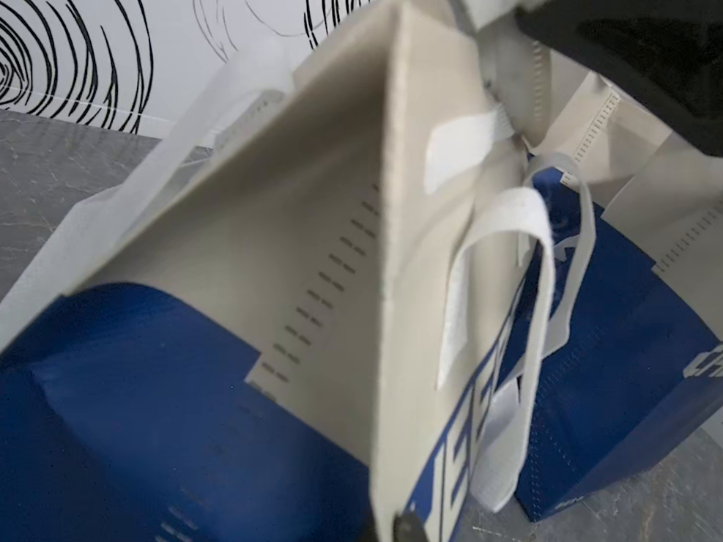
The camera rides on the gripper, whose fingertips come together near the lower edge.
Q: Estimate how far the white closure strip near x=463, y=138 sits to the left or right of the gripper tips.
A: 16 mm right
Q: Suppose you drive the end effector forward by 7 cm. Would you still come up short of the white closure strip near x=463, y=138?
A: no
